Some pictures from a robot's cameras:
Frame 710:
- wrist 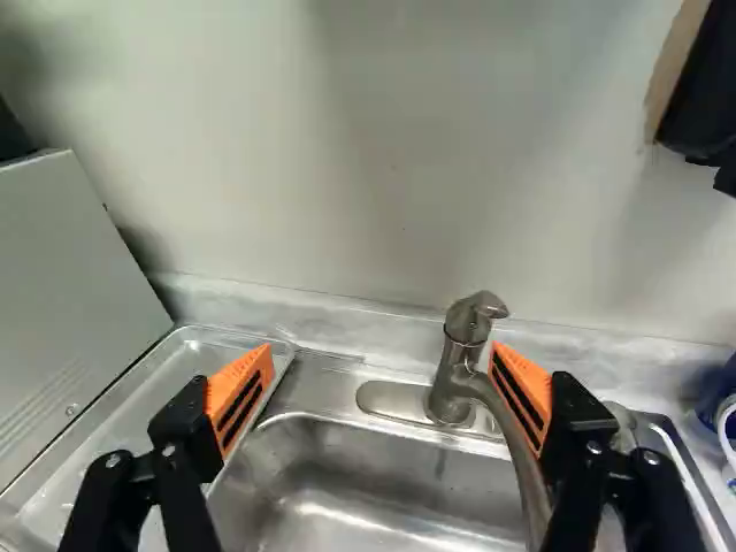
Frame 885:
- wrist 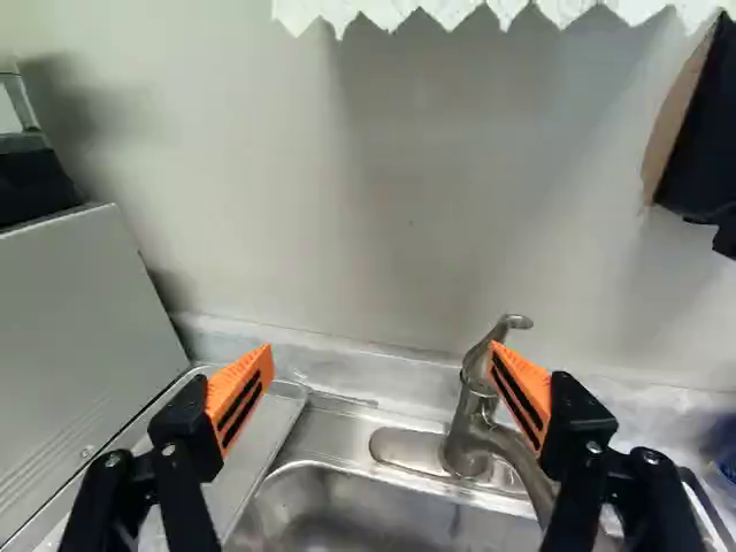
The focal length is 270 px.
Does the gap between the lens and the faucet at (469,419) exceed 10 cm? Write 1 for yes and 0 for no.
1
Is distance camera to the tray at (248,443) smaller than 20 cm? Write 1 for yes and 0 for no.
0
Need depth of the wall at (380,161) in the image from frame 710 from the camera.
31.7 cm.
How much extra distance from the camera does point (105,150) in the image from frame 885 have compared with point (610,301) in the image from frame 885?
5.4 cm.
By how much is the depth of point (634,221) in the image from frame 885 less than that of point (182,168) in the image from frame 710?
8.6 cm.
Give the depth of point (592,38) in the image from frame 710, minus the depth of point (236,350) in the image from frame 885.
-28.6 cm.
